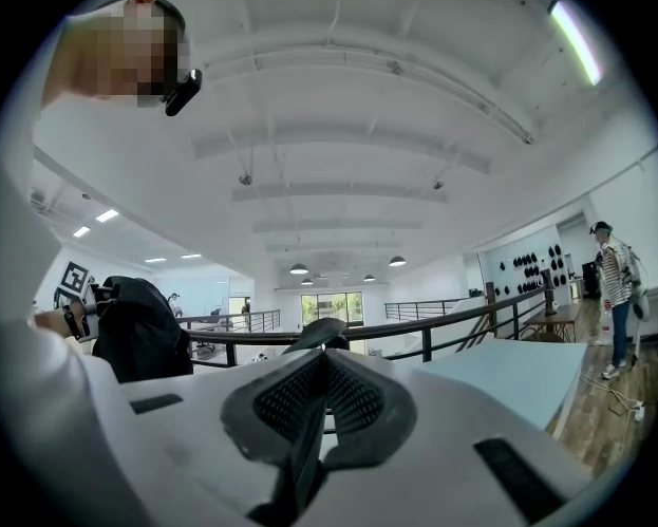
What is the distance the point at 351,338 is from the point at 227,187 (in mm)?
3694

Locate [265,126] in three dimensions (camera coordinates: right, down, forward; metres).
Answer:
(-0.911, -1.998, 1.814)

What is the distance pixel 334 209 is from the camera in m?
4.191

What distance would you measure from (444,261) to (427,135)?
3.673 metres

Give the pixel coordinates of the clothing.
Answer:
[144,324]

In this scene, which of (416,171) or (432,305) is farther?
(432,305)

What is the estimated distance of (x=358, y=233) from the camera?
5.281 metres

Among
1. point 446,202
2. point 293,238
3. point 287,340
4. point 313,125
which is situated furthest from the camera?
point 293,238

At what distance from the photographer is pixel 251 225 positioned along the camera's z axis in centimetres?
451.2

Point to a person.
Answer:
(615,300)

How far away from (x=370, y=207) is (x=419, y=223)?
209.0cm

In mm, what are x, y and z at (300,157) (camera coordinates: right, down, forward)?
(-511, -1912, 2566)

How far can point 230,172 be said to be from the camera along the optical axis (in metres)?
2.550

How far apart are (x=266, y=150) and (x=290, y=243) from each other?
361.1 cm

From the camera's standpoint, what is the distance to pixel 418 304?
5.361 metres

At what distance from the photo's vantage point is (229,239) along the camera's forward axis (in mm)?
3703

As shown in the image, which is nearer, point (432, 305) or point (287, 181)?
point (287, 181)

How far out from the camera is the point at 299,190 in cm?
340.8

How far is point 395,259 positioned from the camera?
4570 millimetres
